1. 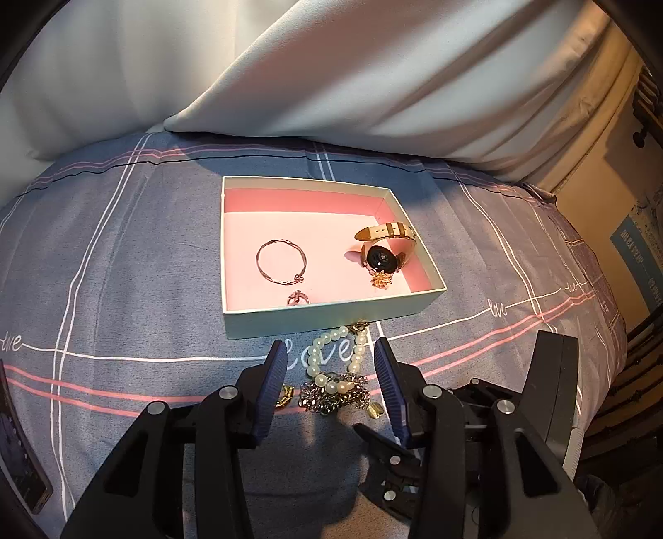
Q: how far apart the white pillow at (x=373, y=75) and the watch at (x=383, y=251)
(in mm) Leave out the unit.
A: 213
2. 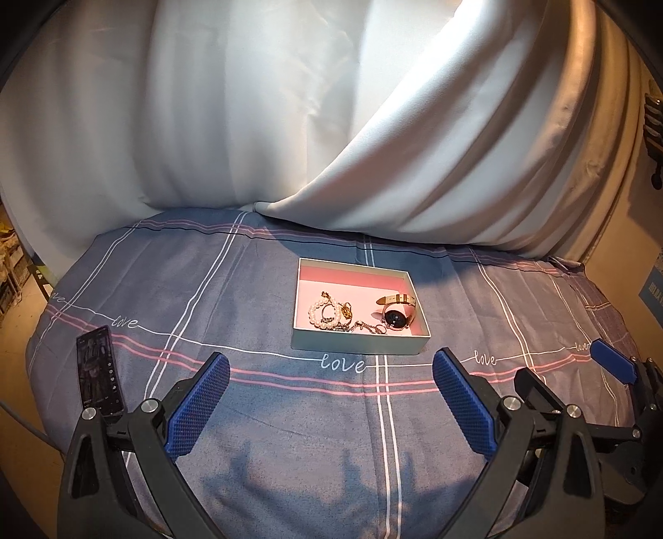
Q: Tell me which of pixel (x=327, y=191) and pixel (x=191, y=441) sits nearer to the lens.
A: pixel (x=191, y=441)
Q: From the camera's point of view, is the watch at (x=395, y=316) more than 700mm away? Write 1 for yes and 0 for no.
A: 0
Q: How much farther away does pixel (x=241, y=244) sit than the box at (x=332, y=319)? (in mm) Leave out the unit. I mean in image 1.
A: 38
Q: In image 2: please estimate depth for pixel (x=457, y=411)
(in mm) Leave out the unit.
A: 85
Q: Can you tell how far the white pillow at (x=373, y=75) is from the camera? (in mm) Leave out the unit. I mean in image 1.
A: 218
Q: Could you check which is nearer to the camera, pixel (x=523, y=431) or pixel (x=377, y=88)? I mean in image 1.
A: pixel (x=523, y=431)
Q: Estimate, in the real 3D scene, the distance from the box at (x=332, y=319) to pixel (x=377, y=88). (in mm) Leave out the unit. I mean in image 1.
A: 265
